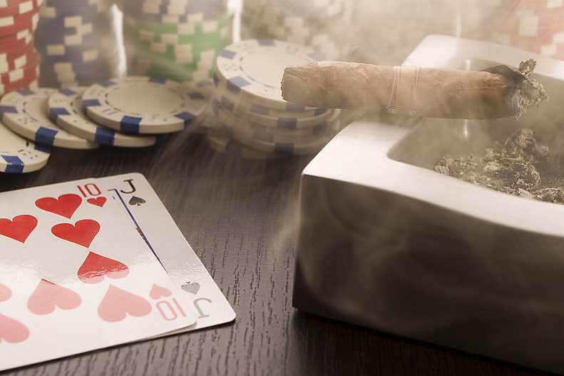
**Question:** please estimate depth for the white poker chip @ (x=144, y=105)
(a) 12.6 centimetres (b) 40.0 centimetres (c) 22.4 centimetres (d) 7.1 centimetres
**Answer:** b

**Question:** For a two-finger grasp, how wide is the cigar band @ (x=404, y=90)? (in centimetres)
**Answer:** 0.7 centimetres

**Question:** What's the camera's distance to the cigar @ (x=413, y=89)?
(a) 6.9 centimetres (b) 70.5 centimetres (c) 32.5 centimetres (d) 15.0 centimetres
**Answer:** c

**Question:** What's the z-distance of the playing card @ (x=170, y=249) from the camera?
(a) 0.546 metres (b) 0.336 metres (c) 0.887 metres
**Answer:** b

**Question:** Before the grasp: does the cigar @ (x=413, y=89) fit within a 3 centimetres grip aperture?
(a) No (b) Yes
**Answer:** b

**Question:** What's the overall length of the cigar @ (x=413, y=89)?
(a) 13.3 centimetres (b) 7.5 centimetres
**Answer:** b

